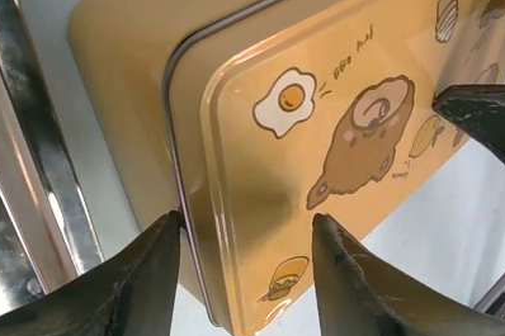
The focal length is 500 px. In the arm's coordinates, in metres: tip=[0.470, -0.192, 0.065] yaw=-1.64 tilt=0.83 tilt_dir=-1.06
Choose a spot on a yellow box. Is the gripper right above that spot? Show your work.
Yellow box: at (264, 72)
Where the gripper would land: (245, 220)
Offset right in the image ≈ -0.008 m (as if seen from straight overhead; perspective puts the point's pixel right of the landing spot)
Offset up in the image ≈ 0.051 m
Image right, in the arm's axes = (cos(yaw), sin(yaw)) = (cos(-1.64), sin(-1.64)) = (-0.069, -0.998)
Image up, in the arm's axes = (-sin(yaw), cos(yaw)) = (0.998, -0.069)
Move = offset right * image right + offset up * image up = -0.008 * (-0.069, -0.998) + 0.051 * (0.998, -0.069) = (0.051, 0.004) m
Target = tip + move = (0.470, -0.192) + (0.051, 0.004) = (0.521, -0.188) m
Distance to move = sqrt(0.051^2 + 0.004^2) = 0.051 m
Lined up (within 0.02 m)? 0.051 >= 0.02, so no
